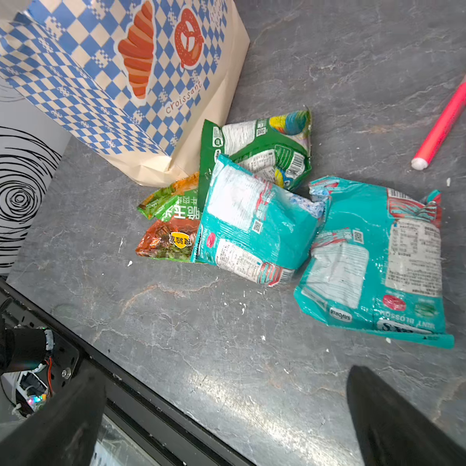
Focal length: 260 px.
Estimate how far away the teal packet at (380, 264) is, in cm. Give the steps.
True span ~ 13.0 cm
Endpoints: (371, 333), (392, 189)
Span in the image = sqrt((392 - 371)**2 + (333 - 189)**2) = 146 px
Depth = focal length * true span / span in the image = 260 * 13.0 / 146 = 23.2 cm
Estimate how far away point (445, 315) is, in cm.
23.9
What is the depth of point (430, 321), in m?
0.22
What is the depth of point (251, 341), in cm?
31.0
